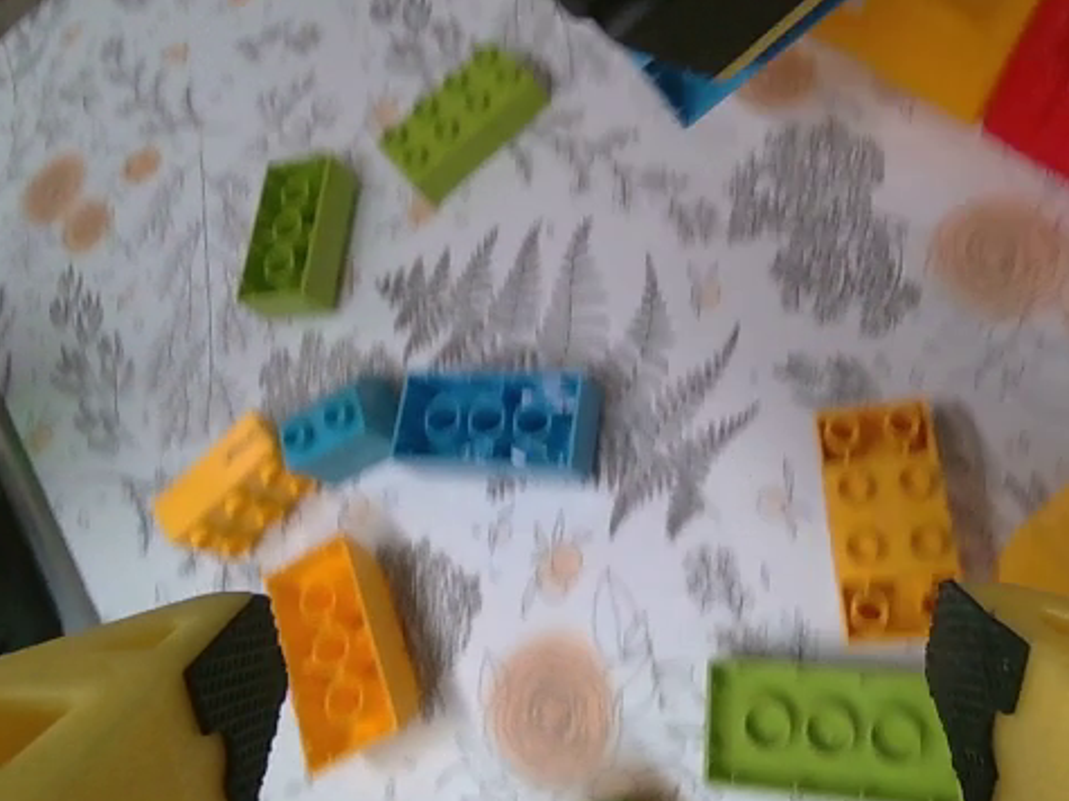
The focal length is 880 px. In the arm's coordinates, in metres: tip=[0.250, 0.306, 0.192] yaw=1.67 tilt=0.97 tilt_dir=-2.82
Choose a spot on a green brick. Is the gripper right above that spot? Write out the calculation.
Green brick: pixel (480, 109)
Going straight down, the gripper lands at: (792, 706)
Error right in the picture ≈ -0.092 m
Error up in the picture ≈ 0.211 m
Picture right, in the arm's axes = (cos(yaw), sin(yaw)) = (cos(1.67), sin(1.67)) = (-0.099, 0.995)
Picture up, in the arm's axes = (-sin(yaw), cos(yaw)) = (-0.995, -0.099)
Move = error right × picture right + error up × picture up = -0.092 × (-0.099, 0.995) + 0.211 × (-0.995, -0.099) = (-0.201, -0.112) m
Goal = tip + move = (0.250, 0.306) + (-0.201, -0.112) = (0.049, 0.194) m
Length of the move = √((-0.201)² + (-0.112)²) = 0.230 m
Lined up (within 0.02 m)? 0.230 ≥ 0.02, so no
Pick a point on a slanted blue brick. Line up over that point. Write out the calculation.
Slanted blue brick: pixel (340, 435)
Going straight down, the gripper lands at: (792, 706)
Error right in the picture ≈ -0.135 m
Error up in the picture ≈ 0.085 m
Picture right, in the arm's axes = (cos(yaw), sin(yaw)) = (cos(1.67), sin(1.67)) = (-0.099, 0.995)
Picture up, in the arm's axes = (-sin(yaw), cos(yaw)) = (-0.995, -0.099)
Move = error right × picture right + error up × picture up = -0.135 × (-0.099, 0.995) + 0.085 × (-0.995, -0.099) = (-0.071, -0.143) m
Goal = tip + move = (0.250, 0.306) + (-0.071, -0.143) = (0.179, 0.163) m
Length of the move = √((-0.071)² + (-0.143)²) = 0.160 m
Lined up already (within 0.02 m)? 0.160 ≥ 0.02, so no
